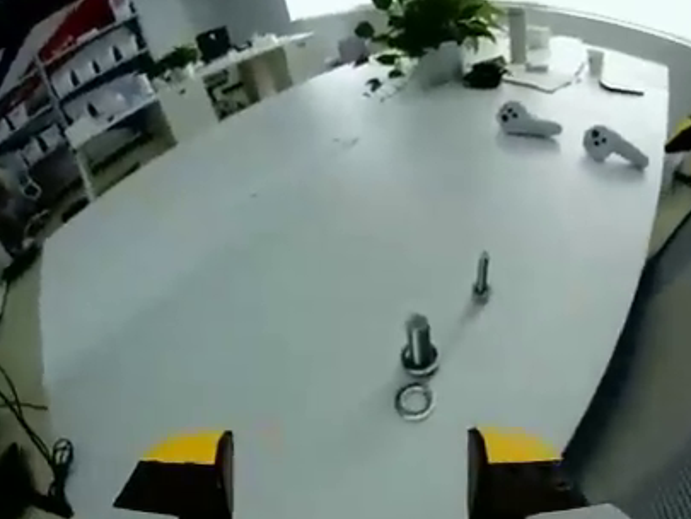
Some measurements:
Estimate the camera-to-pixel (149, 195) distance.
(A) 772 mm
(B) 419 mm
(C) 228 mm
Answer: A
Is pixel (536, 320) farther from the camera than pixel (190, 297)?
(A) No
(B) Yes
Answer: A
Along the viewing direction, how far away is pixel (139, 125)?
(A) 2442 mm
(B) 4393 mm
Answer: B
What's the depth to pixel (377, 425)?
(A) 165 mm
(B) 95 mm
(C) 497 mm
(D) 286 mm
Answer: D
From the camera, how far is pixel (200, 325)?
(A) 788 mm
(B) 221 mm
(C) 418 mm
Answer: C
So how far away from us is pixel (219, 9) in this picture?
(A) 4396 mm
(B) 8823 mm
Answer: A
